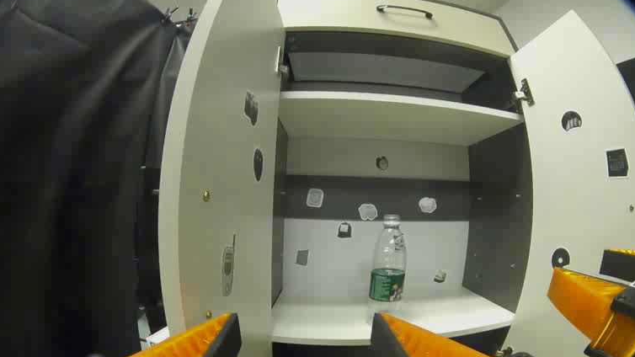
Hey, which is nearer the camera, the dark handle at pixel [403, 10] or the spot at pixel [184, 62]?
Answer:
That's the spot at pixel [184, 62].
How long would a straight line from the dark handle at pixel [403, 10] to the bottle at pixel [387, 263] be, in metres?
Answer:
About 0.560 m, straight-line.
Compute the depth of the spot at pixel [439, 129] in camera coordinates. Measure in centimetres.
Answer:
Close to 55.2 cm.
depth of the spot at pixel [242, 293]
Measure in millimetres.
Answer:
Maybe 232 mm.
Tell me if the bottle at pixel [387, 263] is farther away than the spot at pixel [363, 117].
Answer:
no
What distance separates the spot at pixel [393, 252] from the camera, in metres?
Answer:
0.419 m or so.
